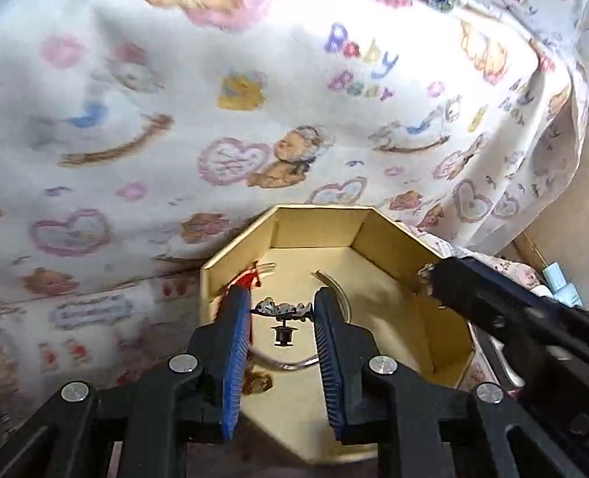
please estimate depth for the spot at pixel column 362, row 222
(Unit: inches) No need to be exact. Digits only. Answer: 8
The gold octagonal box at column 397, row 247 closer than 5 inches to the lens? Answer: no
whether the spot at pixel column 94, row 145 is farther from the viewer than the spot at pixel column 113, row 232 Answer: no
With the spot at pixel column 356, row 25 as zero, what's the depth of the spot at pixel column 297, row 407 in inches? No need to be exact. Digits only. Answer: 2
In terms of distance from the camera, does the spot at pixel column 395, row 449 exceed the spot at pixel column 540, row 236? Answer: no
Give an estimate of the distance between the spot at pixel column 94, row 145 and the gold octagonal box at column 397, row 247. (Unit: inches) No need to be exact. Digits only. Answer: 6
